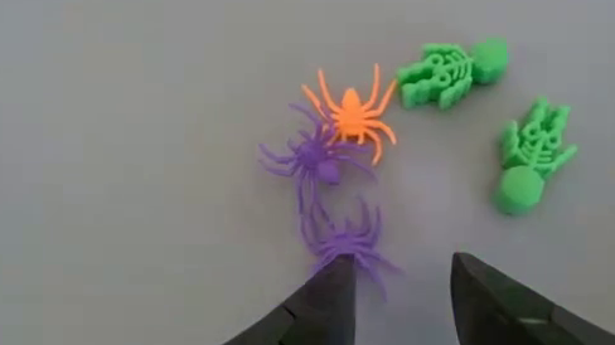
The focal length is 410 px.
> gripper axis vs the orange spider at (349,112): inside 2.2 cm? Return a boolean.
False
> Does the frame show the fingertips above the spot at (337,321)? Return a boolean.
True
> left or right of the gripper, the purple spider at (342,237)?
Left
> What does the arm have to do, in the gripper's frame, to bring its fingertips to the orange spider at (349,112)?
Left by 1.6 cm, up by 3.8 cm and forward by 3.4 cm
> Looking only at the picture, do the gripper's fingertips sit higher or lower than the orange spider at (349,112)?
Lower
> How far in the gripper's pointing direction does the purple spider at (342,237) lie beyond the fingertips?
1.4 cm
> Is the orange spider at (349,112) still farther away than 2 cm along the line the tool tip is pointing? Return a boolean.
True
